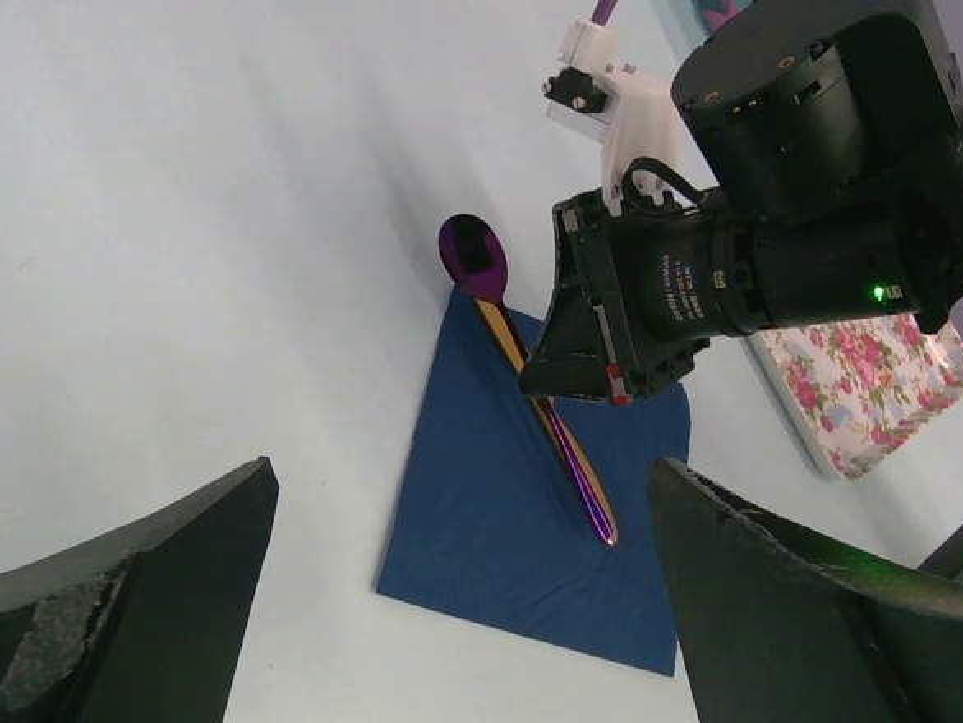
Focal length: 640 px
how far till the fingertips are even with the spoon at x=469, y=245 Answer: The spoon at x=469, y=245: 25.7 cm.
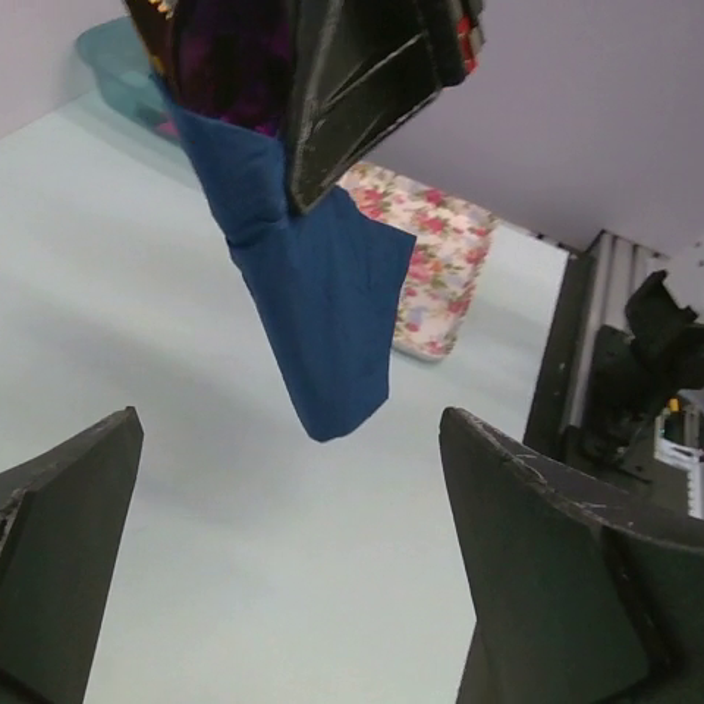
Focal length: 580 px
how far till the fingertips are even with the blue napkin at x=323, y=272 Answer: The blue napkin at x=323, y=272: 9.7 cm.
